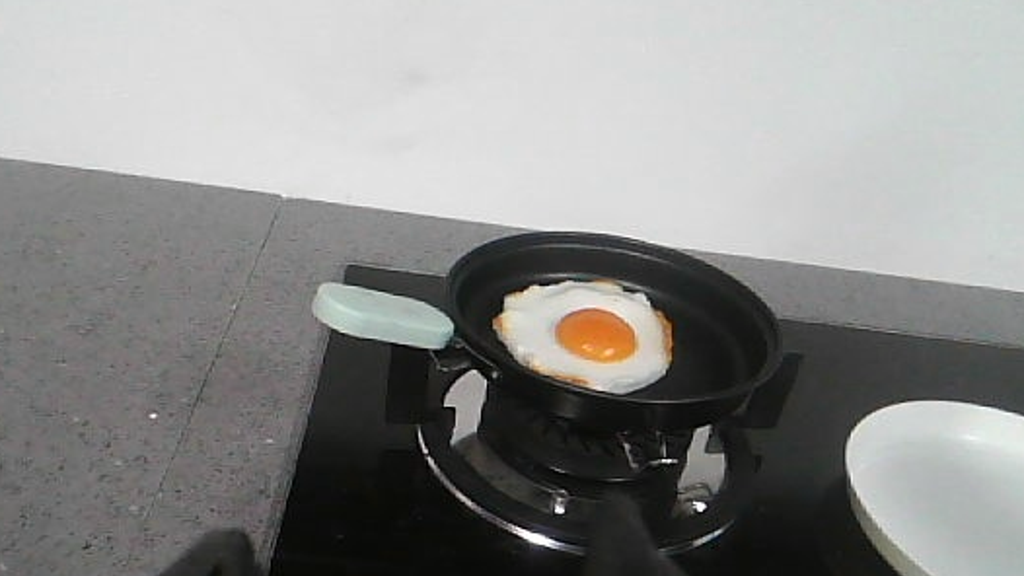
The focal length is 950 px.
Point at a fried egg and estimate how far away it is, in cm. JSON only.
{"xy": [588, 333], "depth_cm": 46.6}
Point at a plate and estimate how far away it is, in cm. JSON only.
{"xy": [956, 483], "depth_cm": 52.2}
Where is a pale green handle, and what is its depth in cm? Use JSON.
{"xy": [355, 310], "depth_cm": 38.1}
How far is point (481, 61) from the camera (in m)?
0.667
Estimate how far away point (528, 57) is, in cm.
66.4
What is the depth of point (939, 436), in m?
0.545
